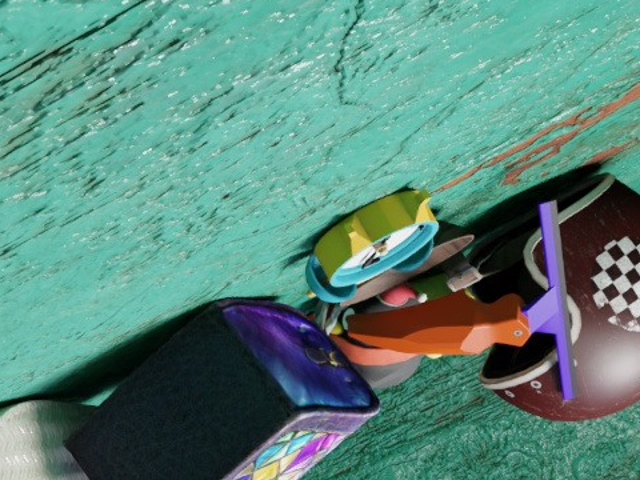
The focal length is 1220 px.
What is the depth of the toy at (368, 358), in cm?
114.9
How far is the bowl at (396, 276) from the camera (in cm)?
98.8
